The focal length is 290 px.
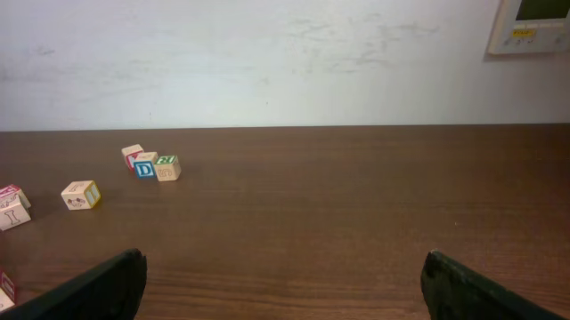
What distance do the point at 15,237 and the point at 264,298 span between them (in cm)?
33.2

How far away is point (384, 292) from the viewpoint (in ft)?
0.880

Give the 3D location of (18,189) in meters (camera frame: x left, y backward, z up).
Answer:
(0.370, -0.401, -0.043)

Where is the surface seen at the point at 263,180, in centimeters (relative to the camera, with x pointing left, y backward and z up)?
(3.0, -44.7, -3.3)

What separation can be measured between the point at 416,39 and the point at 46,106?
2.623ft

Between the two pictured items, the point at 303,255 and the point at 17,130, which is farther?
the point at 17,130

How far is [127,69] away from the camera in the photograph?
59.7 cm

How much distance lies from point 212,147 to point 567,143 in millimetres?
636

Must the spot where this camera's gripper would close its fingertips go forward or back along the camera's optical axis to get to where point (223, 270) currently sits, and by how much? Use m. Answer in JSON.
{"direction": "forward", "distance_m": 0.205}

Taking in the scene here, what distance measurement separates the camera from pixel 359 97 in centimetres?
59.2

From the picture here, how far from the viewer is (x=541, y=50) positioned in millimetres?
507

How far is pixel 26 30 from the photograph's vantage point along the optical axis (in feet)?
1.879

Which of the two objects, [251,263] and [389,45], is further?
[389,45]

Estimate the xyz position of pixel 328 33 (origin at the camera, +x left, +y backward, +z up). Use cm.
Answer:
(-8.5, -53.6, 23.4)

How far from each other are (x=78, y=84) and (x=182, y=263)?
0.532 metres

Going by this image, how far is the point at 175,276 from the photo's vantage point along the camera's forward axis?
0.971ft

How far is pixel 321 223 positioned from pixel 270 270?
91 mm

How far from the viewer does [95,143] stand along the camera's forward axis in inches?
23.70

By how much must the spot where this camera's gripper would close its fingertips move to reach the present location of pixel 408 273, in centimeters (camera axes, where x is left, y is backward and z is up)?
(-12.5, -19.1, -7.9)

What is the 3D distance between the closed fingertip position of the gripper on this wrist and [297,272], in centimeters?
21.5

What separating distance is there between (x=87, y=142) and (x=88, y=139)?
0.024 metres

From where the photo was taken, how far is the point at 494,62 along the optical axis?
53.4cm

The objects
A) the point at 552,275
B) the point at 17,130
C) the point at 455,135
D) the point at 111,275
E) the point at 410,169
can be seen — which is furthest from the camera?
the point at 17,130

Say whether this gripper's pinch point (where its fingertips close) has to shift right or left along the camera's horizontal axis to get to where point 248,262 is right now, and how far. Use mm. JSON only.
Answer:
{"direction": "left", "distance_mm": 36}

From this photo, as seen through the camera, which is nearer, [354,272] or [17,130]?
[354,272]

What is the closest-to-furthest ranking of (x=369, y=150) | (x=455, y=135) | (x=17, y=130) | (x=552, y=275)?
(x=552, y=275) → (x=369, y=150) → (x=455, y=135) → (x=17, y=130)

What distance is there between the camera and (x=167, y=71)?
1.948 ft
